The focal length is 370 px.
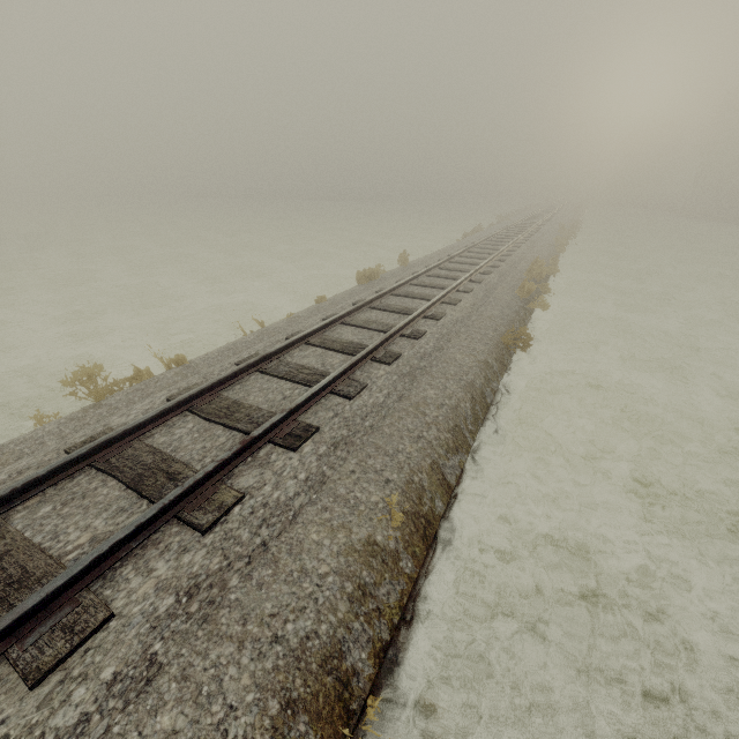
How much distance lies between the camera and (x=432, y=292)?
11.4 metres

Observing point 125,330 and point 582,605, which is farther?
point 125,330

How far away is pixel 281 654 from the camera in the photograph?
2.86m

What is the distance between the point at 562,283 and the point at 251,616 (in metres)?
18.6

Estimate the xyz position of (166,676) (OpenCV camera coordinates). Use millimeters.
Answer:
(-1489, 2252, 2715)

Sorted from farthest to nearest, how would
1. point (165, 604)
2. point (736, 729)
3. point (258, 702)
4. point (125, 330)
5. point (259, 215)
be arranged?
point (259, 215), point (125, 330), point (736, 729), point (165, 604), point (258, 702)

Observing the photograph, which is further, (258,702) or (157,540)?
(157,540)

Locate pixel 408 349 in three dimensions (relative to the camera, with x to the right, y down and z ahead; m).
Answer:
(0.79, -0.41, 7.58)

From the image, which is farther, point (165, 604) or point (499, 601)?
point (499, 601)

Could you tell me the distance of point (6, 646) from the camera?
8.78 ft

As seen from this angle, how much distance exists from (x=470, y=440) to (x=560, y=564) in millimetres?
2014

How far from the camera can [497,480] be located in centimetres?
599

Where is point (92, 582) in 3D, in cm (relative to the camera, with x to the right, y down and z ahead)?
(-238, 183, 318)

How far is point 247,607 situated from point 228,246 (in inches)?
1031

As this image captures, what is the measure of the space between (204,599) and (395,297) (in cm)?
901

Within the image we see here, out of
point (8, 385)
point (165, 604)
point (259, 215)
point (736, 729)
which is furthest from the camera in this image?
point (259, 215)

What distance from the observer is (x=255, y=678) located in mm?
2711

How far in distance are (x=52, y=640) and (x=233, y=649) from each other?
1.31 metres

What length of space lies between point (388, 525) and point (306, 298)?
12347 mm

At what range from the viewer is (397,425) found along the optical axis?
18.0 feet

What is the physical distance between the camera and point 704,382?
30.1 feet

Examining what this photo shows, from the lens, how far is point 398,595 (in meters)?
3.73

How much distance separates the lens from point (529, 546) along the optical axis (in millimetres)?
4938
